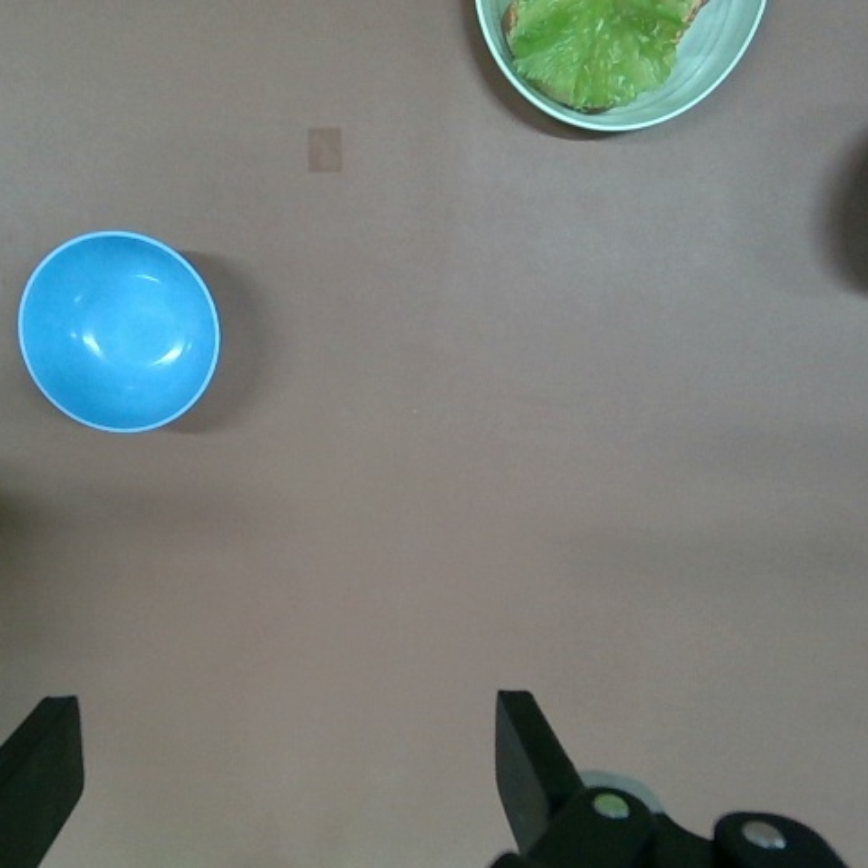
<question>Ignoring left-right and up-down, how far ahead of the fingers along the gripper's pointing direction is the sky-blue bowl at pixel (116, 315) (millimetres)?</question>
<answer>358</answer>
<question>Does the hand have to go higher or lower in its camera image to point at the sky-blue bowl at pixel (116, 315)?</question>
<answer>up</answer>
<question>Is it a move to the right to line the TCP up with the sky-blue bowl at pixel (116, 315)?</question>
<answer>No.</answer>
